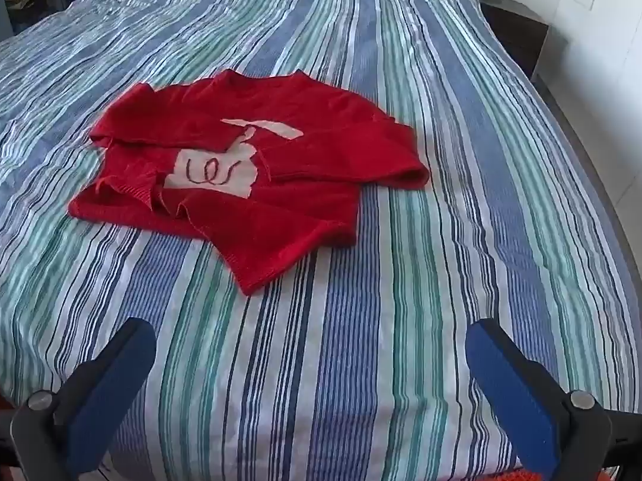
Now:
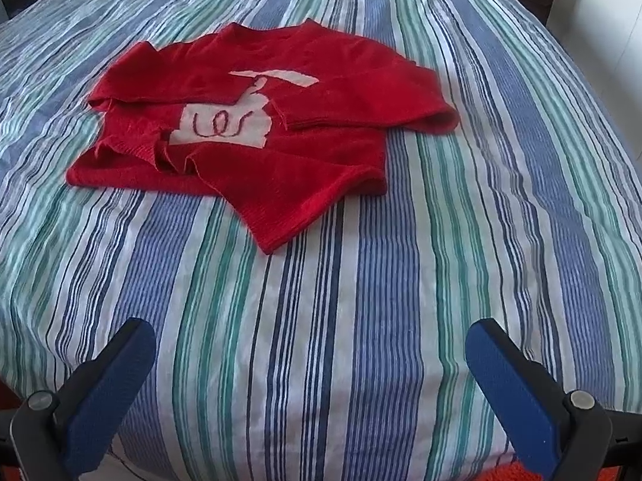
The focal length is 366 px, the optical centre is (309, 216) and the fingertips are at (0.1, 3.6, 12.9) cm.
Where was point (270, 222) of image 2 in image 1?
[250, 267]
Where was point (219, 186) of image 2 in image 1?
[206, 232]
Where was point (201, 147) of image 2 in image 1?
[192, 193]
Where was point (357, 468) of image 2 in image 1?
out of view
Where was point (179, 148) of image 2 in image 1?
[173, 192]
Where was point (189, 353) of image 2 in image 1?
[175, 377]
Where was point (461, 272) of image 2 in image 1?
[418, 318]
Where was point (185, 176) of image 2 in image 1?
[177, 220]
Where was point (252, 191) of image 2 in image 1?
[236, 238]
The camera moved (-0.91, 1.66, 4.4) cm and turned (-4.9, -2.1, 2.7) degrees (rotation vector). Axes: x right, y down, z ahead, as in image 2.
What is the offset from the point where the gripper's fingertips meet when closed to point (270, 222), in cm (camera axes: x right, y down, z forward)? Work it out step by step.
Same point in image 1: (250, 267)
Lens distortion: small
With the camera's turn undone = (250, 267) rotated by (4.9, 2.1, -2.7) degrees = (266, 238)
Shift in y = 238 - 222 = 16 px
Pixels from centre = 238 - 216 = 22 px
Depth = (focal length × move down - pixels from centre × move ahead) / shift = (366 × 1.66 - 22 × 4.4) / 16 = (607.56 - 96.8) / 16 = 510.76 / 16 = 31.9 cm
Right of the camera = (x - centre x) × depth / focal length = (270 - 309) × 31.9 / 366 = -3.4 cm
Down from the camera = (y - centre y) × depth / focal length = (222 - 216) × 31.9 / 366 = 0.5 cm
Offset = (right, down, depth) - fingertips = (-3.4, 0.5, 31.9) - (0.1, 3.6, 12.9) = (-3.5, -3.1, 19.0) cm
Would closing now pinch that exact spot? no
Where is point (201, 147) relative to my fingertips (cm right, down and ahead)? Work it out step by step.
Same point in image 1: (192, 193)
Lens distortion: too large to triangulate
Estimated depth ≈ 33.8 cm
Right of the camera ≈ -10.4 cm
Down from the camera ≈ -6.7 cm
Offset = (right, down, depth) - fingertips = (-10.4, -6.7, 33.8) - (0.1, 3.6, 12.9) = (-10.5, -10.3, 20.9) cm
Would closing now pinch that exact spot? no
